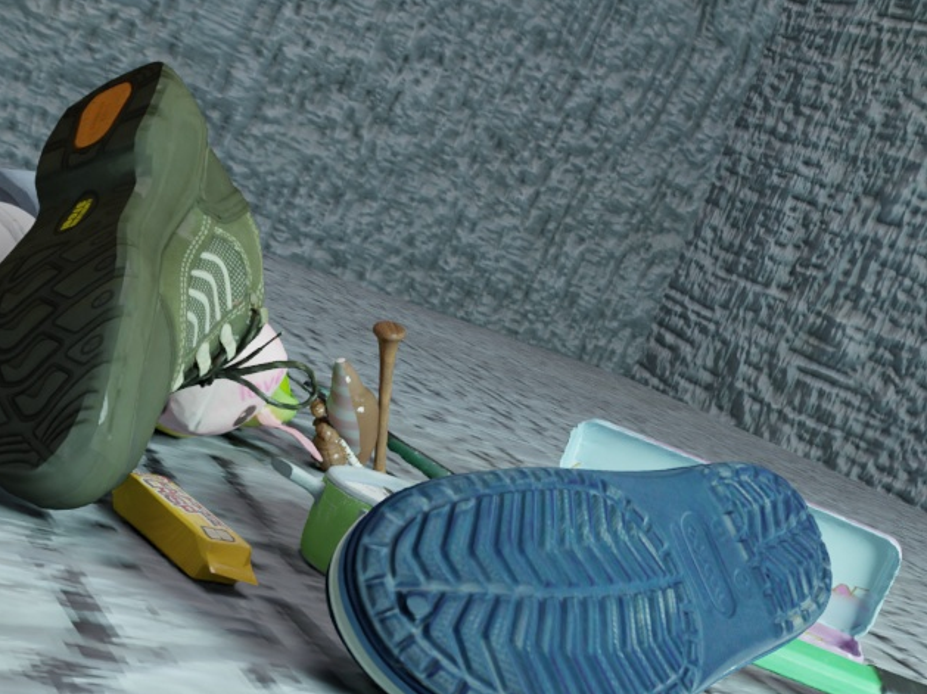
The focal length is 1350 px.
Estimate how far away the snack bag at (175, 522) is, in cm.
56.1
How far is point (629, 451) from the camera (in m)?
0.77
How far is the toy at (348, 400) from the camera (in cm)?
82.5
